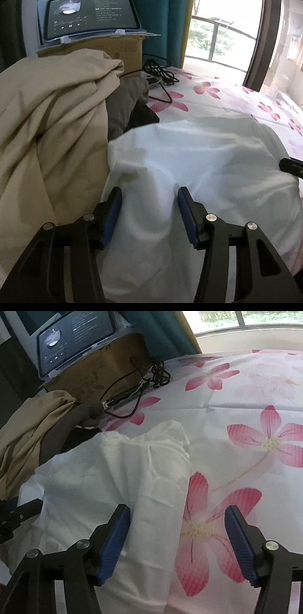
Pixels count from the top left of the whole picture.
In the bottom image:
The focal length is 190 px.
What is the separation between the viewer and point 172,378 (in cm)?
37.3

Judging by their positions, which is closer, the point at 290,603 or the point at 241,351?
the point at 290,603

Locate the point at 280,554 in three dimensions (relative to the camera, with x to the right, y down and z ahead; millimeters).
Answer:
(54, 41, 59)

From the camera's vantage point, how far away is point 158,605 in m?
0.096

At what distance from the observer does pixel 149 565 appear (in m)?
0.105

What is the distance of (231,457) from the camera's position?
177mm

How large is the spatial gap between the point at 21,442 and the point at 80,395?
0.229 m

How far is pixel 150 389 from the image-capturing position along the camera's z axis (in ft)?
1.234

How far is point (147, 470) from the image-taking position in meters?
0.133

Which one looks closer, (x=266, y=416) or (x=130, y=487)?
(x=130, y=487)

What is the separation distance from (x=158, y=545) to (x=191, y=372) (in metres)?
0.352

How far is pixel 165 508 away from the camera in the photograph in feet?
0.394

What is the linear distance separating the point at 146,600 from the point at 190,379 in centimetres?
35.7

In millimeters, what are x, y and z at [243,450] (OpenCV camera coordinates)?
(95, -12, 175)

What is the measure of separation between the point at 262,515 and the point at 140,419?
240 millimetres

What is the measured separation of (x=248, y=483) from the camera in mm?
150

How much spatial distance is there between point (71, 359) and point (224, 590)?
1.710ft

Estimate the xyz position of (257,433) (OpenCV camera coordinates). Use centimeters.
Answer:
(11.6, -3.3, 18.0)

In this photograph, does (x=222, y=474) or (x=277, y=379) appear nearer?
(x=222, y=474)

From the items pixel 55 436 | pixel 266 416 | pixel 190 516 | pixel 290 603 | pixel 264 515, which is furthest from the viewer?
pixel 55 436

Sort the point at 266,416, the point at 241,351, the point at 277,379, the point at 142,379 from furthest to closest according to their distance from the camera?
the point at 142,379 > the point at 241,351 > the point at 277,379 > the point at 266,416

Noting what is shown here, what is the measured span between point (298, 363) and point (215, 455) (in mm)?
277

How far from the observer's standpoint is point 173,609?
0.360 feet
